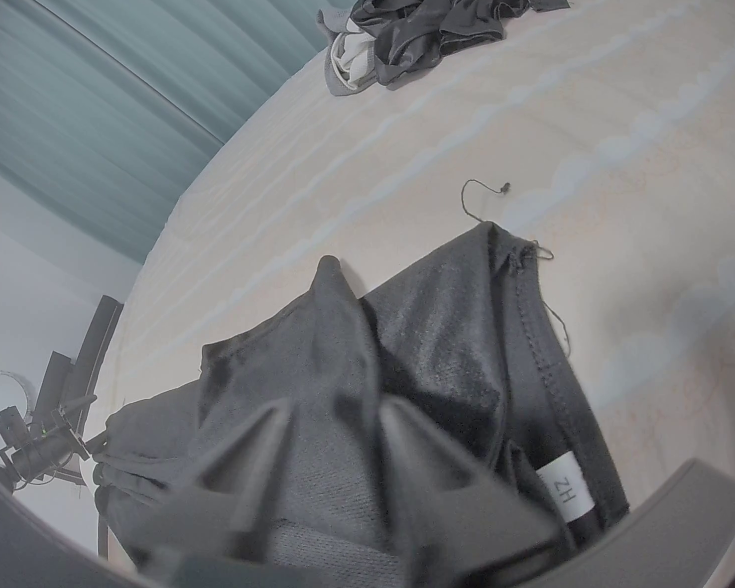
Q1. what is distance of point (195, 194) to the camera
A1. 29.7 inches

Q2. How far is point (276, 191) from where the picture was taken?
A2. 11.0 inches

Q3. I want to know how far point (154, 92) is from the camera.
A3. 35.5 inches

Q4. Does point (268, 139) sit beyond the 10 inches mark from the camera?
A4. yes

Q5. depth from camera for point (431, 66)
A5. 8.1 inches

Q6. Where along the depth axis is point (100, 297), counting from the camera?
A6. 60.4 inches

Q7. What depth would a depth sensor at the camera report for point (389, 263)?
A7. 5.6 inches

